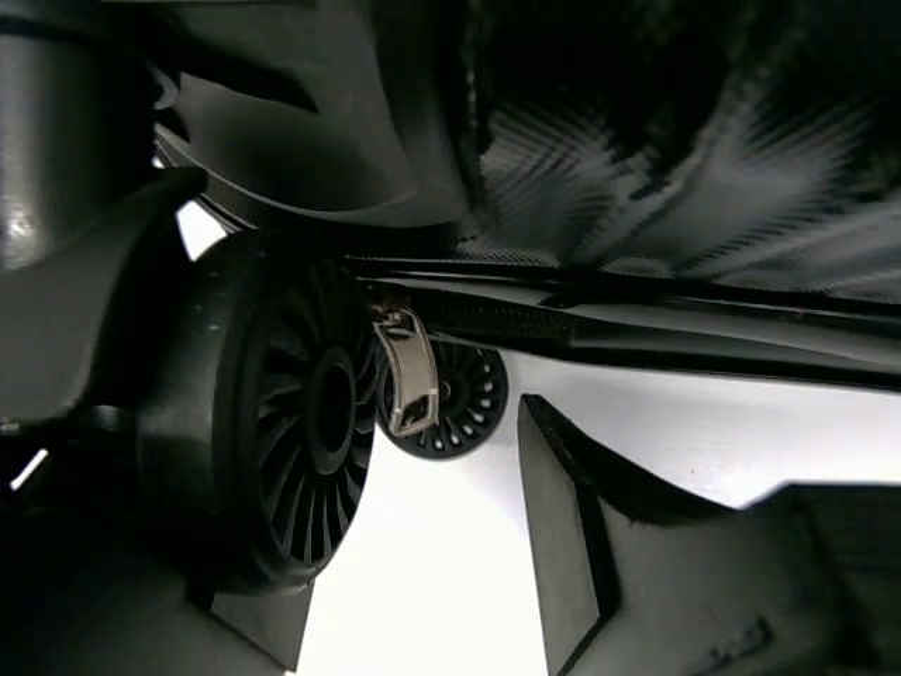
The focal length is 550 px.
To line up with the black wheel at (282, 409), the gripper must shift left.
